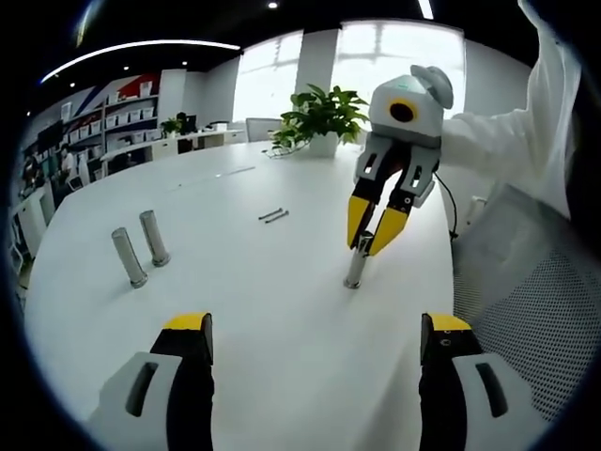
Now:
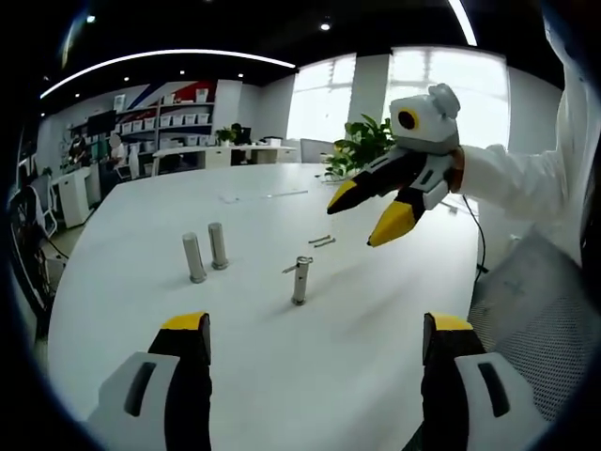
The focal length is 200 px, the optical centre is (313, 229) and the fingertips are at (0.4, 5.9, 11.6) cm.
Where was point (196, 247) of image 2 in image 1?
[128, 244]
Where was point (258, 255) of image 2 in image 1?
[203, 241]
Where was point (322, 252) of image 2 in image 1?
[275, 227]
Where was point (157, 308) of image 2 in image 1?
[102, 325]
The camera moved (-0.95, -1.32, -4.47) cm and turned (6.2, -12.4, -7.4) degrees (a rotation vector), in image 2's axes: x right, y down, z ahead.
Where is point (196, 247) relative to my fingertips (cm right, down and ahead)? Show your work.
In image 1: (128, 244)
Lens distortion: too large to triangulate
Estimated depth: about 21.4 cm
Right of the camera: about -14.4 cm
Down from the camera: about 2.2 cm
From the fingertips = (right, down, depth) - fingertips = (-14.4, 2.2, 21.4) - (0.4, 5.9, 11.6) = (-14.8, -3.7, 9.8) cm
Between the fingers? no
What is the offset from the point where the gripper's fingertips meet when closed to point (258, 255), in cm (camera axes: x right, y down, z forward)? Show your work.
In image 1: (203, 241)
Lens distortion: too large to triangulate
Estimated depth: about 30.9 cm
Right of the camera: about -8.8 cm
Down from the camera: about 4.1 cm
From the fingertips = (right, down, depth) - fingertips = (-8.8, 4.1, 30.9) - (0.4, 5.9, 11.6) = (-9.2, -1.8, 19.3) cm
Between the fingers? no
